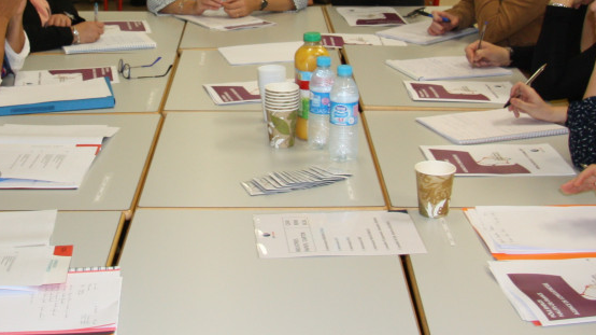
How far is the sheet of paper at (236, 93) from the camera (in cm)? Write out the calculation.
Edge pixels: (208, 95), (260, 92)
True size ≈ 16.1 cm
Apparent size = √((260 - 208)² + (95 - 92)²) = 52 px
Focal length ≈ 900 px
Distance from the camera = focal length · true size / apparent size = 900 · 16.1 / 52 = 278.7 cm
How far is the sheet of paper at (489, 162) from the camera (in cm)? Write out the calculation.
Edge pixels: (429, 159), (564, 159)
True size ≈ 33.2 cm
Apparent size = 564 - 429 = 135 px
Distance from the camera = focal length · true size / apparent size = 900 · 33.2 / 135 = 221.3 cm
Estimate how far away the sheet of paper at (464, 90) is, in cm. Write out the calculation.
Edge pixels: (406, 89), (510, 92)
True size ≈ 32.1 cm
Apparent size = √((510 - 406)² + (92 - 89)²) = 104 px
Distance from the camera = focal length · true size / apparent size = 900 · 32.1 / 104 = 277.8 cm
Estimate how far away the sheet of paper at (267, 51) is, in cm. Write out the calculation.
Edge pixels: (218, 50), (304, 44)
True size ≈ 30.8 cm
Apparent size = √((304 - 218)² + (50 - 44)²) = 86 px
Distance from the camera = focal length · true size / apparent size = 900 · 30.8 / 86 = 322.3 cm
